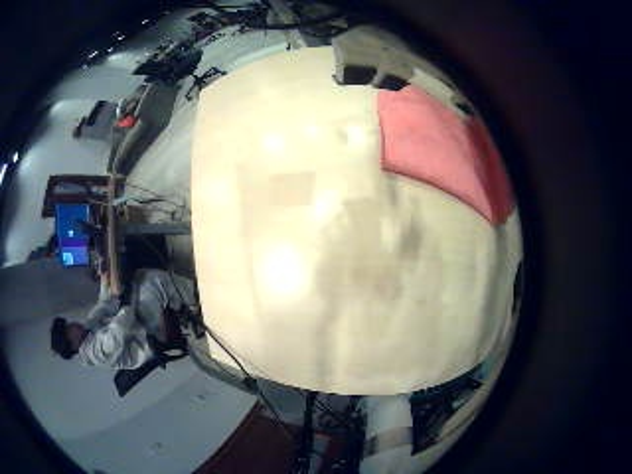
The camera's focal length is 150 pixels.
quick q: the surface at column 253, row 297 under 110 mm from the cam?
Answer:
No
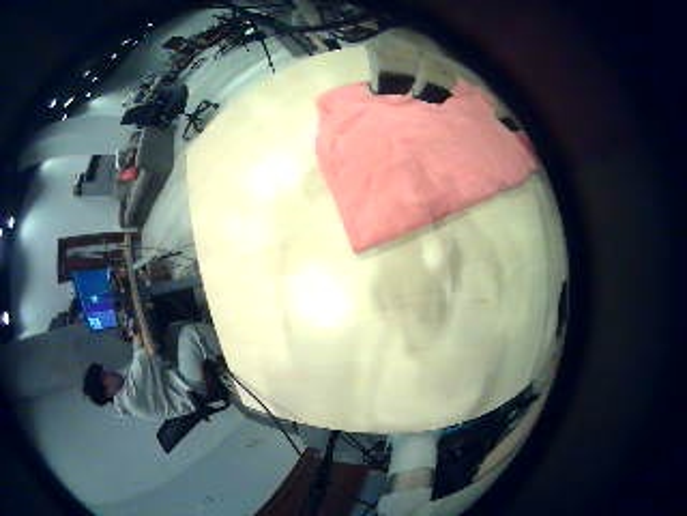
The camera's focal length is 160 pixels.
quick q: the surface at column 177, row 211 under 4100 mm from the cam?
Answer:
Yes
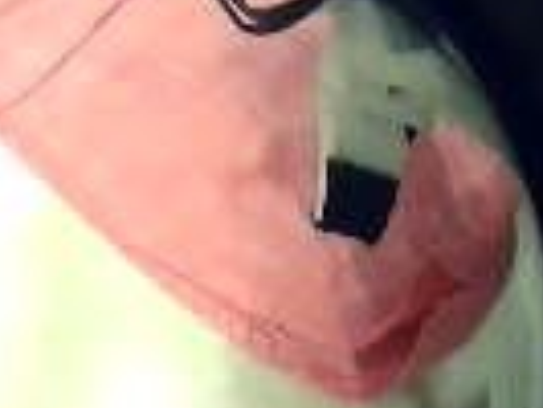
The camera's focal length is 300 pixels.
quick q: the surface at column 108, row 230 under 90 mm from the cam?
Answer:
No
